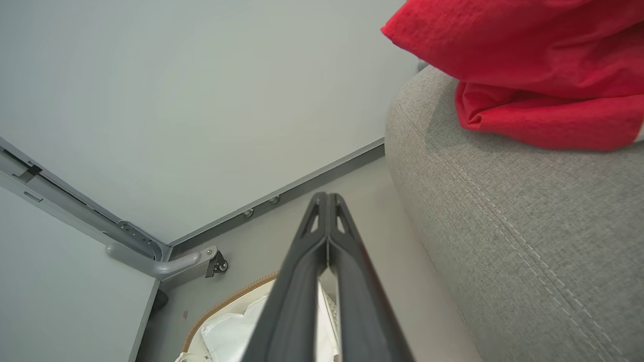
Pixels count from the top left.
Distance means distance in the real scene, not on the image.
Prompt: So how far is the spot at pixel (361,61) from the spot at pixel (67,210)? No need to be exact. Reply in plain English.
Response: Measured point to point, the spot at pixel (361,61) and the spot at pixel (67,210) are 33 inches apart.

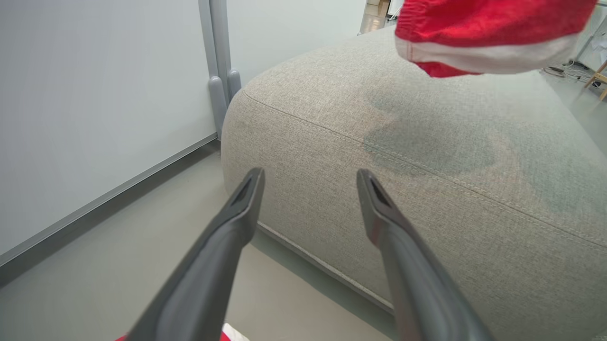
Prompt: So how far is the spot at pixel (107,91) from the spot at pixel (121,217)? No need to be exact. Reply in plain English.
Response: Measured point to point, the spot at pixel (107,91) and the spot at pixel (121,217) are 11 inches apart.

